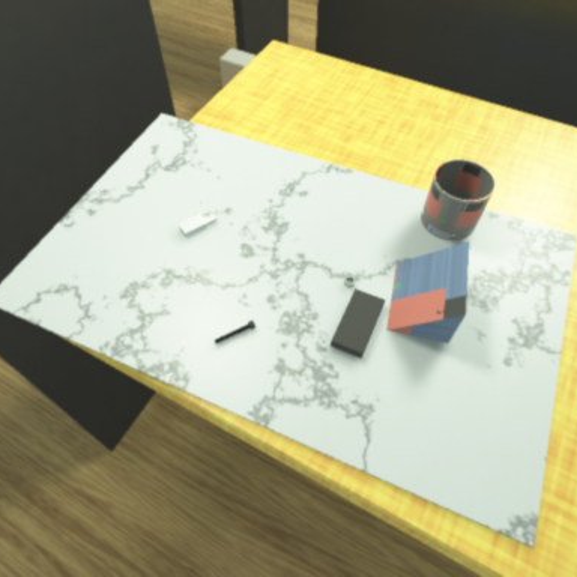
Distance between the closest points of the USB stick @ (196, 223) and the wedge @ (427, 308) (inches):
7.3
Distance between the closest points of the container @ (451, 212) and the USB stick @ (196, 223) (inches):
8.3
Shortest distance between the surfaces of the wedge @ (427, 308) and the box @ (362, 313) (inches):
0.2
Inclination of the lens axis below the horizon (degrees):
56
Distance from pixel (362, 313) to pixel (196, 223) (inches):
7.5
